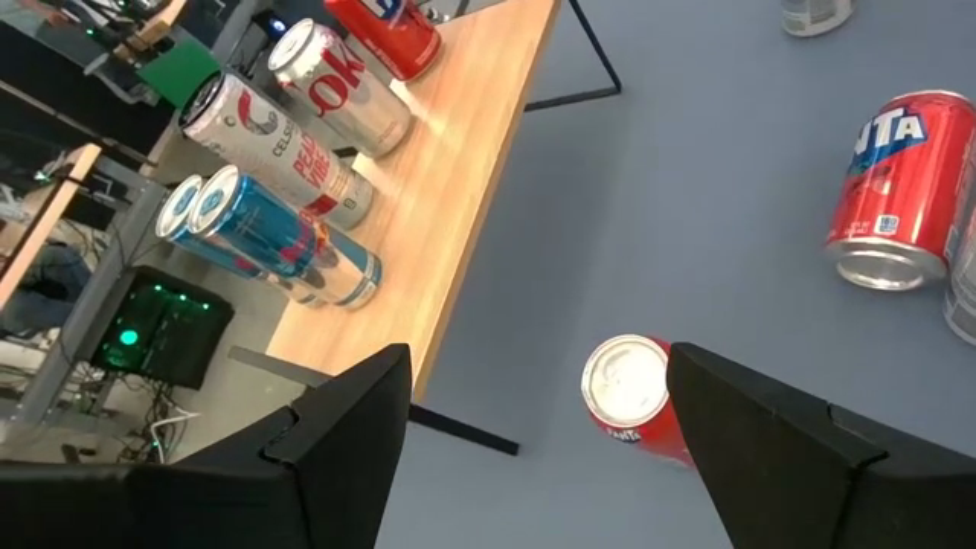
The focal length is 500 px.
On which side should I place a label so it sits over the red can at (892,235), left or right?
right

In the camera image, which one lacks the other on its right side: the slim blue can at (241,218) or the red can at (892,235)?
the red can

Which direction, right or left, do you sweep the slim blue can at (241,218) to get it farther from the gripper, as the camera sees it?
left

